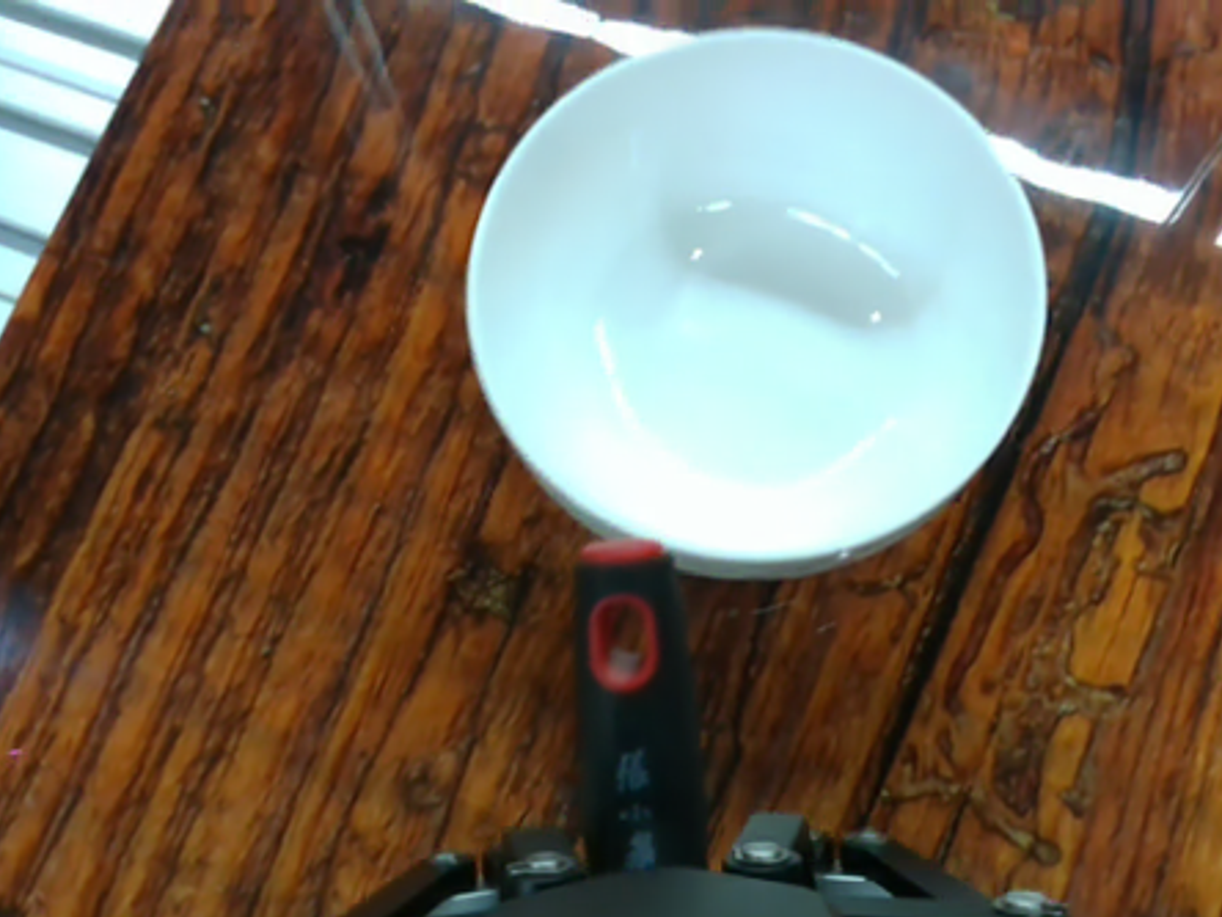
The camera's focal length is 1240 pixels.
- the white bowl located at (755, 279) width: 153 mm
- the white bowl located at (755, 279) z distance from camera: 397 mm
